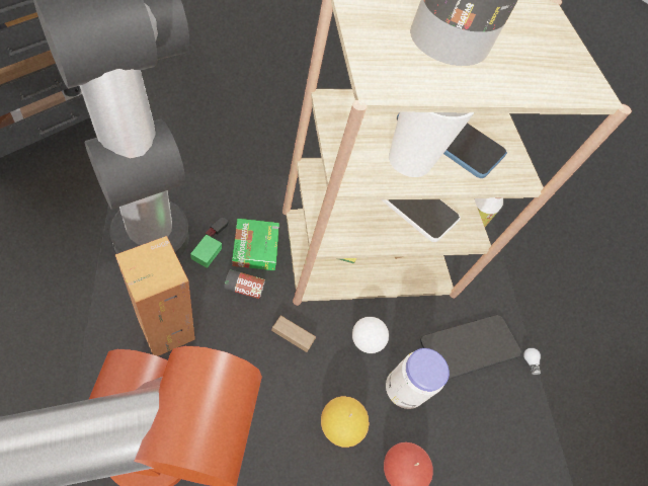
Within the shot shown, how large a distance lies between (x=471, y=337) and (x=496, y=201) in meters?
0.24

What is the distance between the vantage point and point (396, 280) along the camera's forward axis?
0.88 metres

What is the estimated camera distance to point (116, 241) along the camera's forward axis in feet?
2.60

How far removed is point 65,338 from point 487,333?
1.25 meters

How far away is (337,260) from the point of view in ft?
2.89

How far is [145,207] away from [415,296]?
1.564ft

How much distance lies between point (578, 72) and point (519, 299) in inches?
56.27

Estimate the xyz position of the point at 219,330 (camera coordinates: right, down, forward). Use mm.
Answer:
(-168, 140, 782)

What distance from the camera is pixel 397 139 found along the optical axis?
59.6 centimetres

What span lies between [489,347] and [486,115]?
0.38 meters

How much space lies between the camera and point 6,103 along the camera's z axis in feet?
5.53

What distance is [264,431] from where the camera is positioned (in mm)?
716

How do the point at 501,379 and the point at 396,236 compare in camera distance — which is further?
the point at 501,379

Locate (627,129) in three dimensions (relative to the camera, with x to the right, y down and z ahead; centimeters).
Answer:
(142.9, -54.0, 248.2)

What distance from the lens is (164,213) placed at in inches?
29.77

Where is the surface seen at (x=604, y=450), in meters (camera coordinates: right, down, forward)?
(0.868, 0.644, 1.622)

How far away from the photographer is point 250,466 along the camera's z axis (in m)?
0.69

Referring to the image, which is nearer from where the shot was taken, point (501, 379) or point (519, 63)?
point (519, 63)

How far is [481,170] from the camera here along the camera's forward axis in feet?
2.11

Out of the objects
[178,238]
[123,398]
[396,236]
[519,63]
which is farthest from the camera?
[178,238]

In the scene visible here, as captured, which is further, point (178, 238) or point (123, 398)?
point (178, 238)

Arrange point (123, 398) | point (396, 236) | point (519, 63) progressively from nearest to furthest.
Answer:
1. point (123, 398)
2. point (519, 63)
3. point (396, 236)

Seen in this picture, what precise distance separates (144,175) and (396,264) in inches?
18.29
